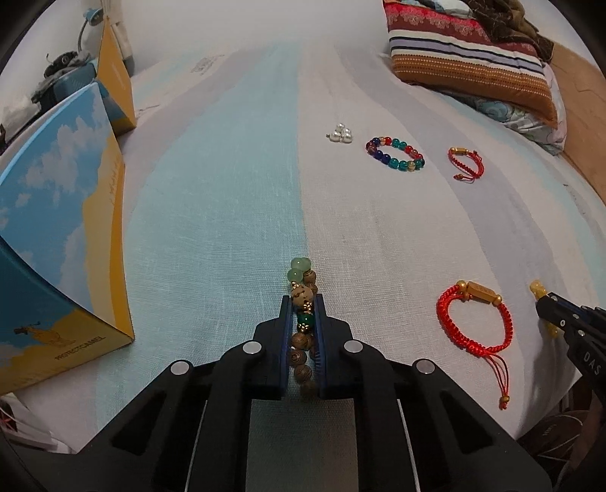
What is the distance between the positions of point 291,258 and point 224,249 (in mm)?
44

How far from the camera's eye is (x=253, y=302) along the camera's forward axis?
12.5cm

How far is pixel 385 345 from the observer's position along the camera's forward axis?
11.1 cm

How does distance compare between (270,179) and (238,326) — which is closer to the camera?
(238,326)

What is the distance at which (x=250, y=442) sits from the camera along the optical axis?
81 millimetres

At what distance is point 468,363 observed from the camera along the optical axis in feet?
0.329

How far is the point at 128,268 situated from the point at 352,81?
0.612 m

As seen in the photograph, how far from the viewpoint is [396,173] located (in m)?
0.200

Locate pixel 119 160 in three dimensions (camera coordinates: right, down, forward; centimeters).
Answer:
(-20.7, -10.0, 19.0)

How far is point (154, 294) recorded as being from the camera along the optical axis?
0.410 ft

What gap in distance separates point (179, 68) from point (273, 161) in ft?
3.062

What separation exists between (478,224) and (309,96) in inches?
13.64

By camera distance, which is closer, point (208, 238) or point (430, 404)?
point (430, 404)

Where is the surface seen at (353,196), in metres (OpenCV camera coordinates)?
(0.041, -0.041, 0.177)

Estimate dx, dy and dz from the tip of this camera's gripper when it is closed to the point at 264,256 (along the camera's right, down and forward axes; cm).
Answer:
(-2.2, -3.0, 1.2)

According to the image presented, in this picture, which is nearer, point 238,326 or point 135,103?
point 238,326

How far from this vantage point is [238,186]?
18.1cm

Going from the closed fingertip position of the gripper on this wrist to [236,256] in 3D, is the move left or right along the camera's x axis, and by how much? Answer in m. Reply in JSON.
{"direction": "left", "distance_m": 0.040}

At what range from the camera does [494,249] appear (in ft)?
0.494

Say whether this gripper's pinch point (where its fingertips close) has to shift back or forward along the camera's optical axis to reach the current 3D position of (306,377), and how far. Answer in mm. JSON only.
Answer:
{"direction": "back", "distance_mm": 31}

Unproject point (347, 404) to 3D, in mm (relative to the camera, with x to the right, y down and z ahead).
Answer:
(22, 76, 94)

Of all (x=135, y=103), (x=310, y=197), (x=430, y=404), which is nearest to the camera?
(x=430, y=404)

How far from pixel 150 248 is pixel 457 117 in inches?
24.09

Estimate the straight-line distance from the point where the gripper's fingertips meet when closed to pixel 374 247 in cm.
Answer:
6.3

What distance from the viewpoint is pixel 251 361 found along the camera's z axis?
6.9cm

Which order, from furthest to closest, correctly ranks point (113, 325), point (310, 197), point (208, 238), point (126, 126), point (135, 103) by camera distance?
point (135, 103) → point (126, 126) → point (310, 197) → point (208, 238) → point (113, 325)

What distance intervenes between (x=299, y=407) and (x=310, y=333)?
0.039m
